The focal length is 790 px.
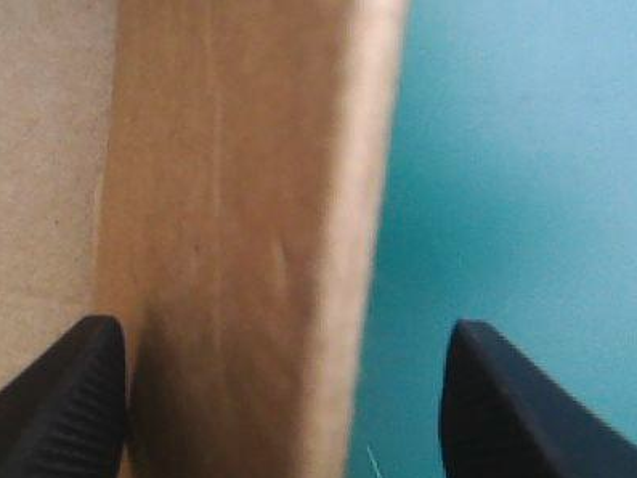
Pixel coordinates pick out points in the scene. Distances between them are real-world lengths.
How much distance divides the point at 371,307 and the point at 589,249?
4.6cm

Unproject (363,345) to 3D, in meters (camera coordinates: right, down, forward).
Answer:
(0.010, 0.023, 0.174)

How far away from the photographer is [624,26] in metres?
0.153

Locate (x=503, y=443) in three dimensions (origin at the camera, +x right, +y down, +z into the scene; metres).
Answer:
(0.022, 0.024, 0.099)

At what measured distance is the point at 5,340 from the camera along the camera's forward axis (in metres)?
0.172

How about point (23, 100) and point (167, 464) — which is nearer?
point (167, 464)

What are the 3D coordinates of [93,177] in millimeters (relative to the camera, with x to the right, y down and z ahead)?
(-46, -13, 161)

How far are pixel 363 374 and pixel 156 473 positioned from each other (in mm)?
67

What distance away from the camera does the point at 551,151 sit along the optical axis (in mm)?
160

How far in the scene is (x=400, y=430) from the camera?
0.179 m

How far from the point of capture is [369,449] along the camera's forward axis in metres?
0.181

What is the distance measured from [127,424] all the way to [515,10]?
0.104m

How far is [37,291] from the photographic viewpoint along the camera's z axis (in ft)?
0.551

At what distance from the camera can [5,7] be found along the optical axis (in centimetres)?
15.2

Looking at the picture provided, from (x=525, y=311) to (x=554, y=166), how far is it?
31mm

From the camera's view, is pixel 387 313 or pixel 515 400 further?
pixel 387 313

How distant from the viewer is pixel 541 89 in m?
0.157

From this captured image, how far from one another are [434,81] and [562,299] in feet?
0.171

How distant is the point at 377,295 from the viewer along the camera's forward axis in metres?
0.171

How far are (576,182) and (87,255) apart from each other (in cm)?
10.1

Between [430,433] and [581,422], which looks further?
[430,433]
